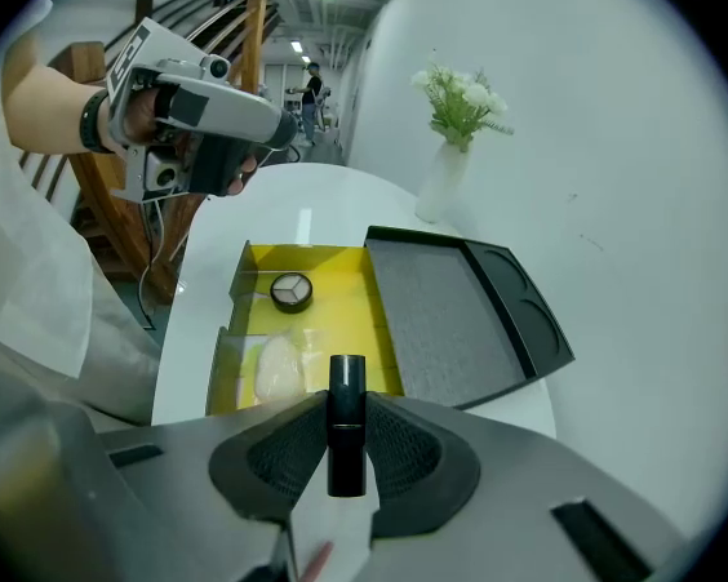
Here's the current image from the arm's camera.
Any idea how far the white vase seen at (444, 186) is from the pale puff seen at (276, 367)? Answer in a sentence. I'd say 430 millimeters.
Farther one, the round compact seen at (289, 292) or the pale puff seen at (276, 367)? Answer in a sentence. The round compact is more distant.
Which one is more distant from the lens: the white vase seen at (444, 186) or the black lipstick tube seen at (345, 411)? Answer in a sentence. The white vase is the farther one.
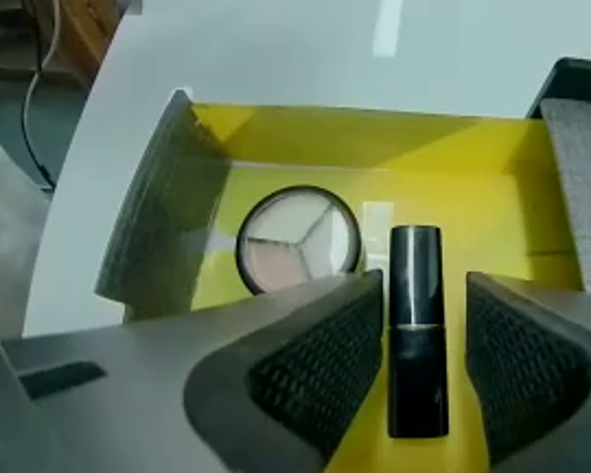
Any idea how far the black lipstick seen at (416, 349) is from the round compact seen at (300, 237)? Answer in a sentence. I'd say 60 millimeters.
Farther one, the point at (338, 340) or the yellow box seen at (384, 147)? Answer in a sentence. The yellow box seen at (384, 147) is more distant.
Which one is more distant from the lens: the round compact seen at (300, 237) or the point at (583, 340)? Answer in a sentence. The round compact seen at (300, 237) is the farther one.
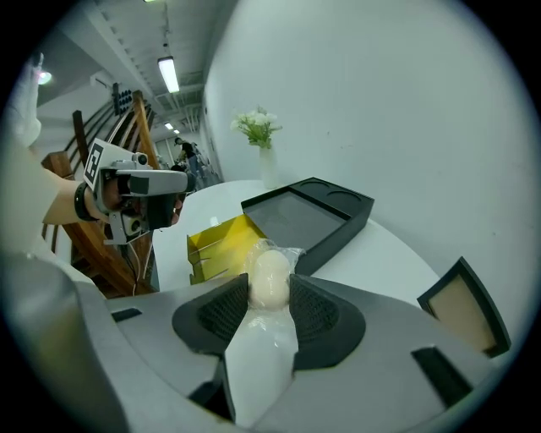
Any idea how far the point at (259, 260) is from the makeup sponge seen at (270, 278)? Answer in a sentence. I'd say 19 millimeters.
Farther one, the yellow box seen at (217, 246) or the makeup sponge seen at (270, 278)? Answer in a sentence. The yellow box is more distant.
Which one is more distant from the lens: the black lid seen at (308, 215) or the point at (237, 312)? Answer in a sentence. The black lid seen at (308, 215) is the farther one.
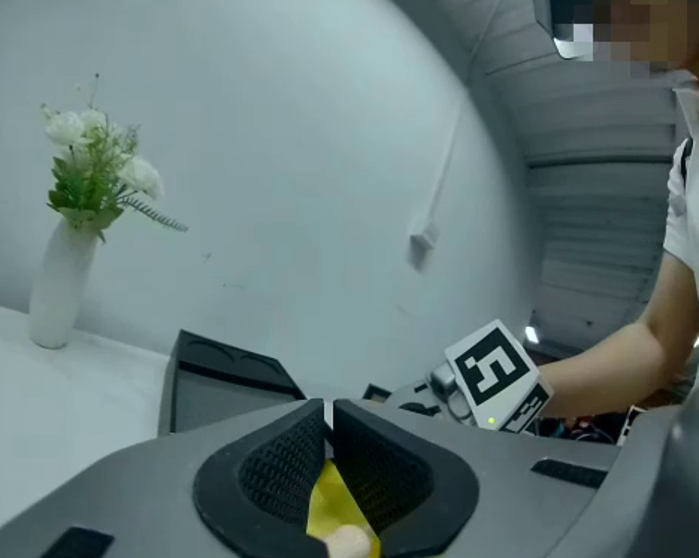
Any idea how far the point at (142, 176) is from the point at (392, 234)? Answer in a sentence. I'd say 613 millimeters.
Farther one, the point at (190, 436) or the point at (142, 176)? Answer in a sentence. The point at (142, 176) is more distant.
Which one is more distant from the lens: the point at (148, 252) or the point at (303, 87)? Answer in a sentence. The point at (303, 87) is the farther one.
